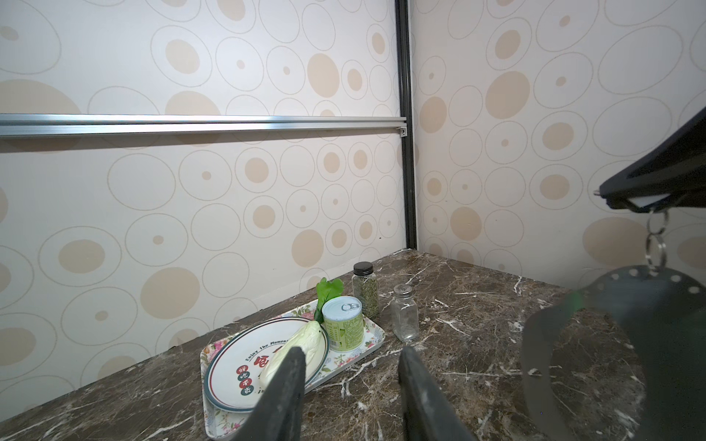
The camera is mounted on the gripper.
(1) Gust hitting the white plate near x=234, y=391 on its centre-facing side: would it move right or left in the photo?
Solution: Left.
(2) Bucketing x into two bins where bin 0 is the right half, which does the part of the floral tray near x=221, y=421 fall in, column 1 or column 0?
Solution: Column 1.
